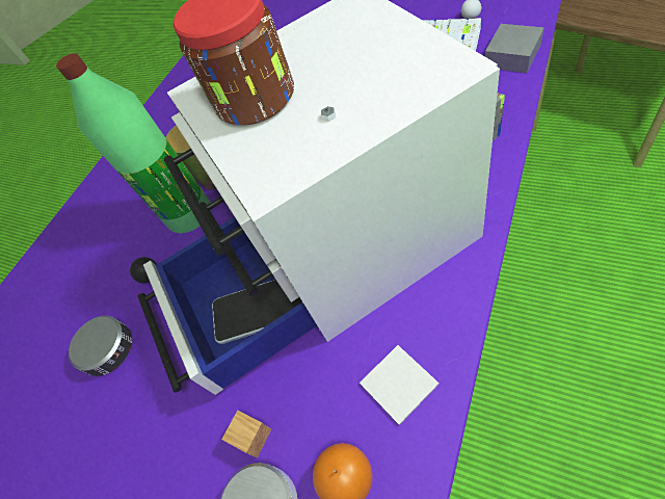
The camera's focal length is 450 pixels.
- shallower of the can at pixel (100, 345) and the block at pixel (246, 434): the block
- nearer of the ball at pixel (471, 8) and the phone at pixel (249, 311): the phone
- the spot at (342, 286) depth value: 537 mm
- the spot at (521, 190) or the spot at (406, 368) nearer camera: the spot at (406, 368)
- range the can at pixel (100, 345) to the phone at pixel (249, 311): 225 mm
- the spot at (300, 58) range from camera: 501 mm
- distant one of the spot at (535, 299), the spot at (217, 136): the spot at (535, 299)
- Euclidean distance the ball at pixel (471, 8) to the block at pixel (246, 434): 877 mm
